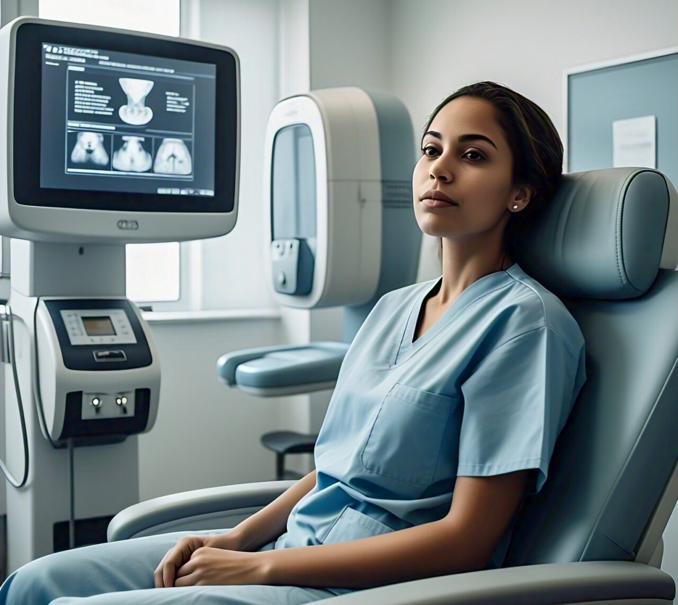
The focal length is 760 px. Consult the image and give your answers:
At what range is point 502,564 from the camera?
102 cm

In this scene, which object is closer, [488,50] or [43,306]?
[43,306]

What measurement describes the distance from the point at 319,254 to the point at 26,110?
86 centimetres

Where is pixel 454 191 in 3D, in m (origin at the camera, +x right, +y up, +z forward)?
(0.16, 0.16, 1.08)

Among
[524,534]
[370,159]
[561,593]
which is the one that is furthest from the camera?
[370,159]

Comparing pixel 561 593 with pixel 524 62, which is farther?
pixel 524 62

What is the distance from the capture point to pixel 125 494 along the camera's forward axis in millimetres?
1763

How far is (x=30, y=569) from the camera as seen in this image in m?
1.05

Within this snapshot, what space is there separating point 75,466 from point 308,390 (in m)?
0.65

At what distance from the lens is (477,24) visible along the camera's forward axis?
278 centimetres

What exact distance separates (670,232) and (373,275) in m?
1.18

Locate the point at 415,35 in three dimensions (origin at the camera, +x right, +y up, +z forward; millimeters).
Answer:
(307, 1072, 3059)

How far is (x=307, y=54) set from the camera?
2.95 m

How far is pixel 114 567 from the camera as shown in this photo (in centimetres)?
107

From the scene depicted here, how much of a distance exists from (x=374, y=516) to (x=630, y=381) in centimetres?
38

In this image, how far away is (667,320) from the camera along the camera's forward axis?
97cm

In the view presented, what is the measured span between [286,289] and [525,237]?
1162 mm

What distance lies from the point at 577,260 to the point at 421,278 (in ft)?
6.46

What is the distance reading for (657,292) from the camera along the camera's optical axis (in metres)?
1.01

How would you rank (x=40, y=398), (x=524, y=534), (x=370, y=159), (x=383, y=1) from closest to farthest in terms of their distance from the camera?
1. (x=524, y=534)
2. (x=40, y=398)
3. (x=370, y=159)
4. (x=383, y=1)

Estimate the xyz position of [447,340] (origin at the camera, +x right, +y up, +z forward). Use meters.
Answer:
(0.15, -0.05, 1.05)

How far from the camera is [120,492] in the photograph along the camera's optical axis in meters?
1.75

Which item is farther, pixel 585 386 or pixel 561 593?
pixel 585 386
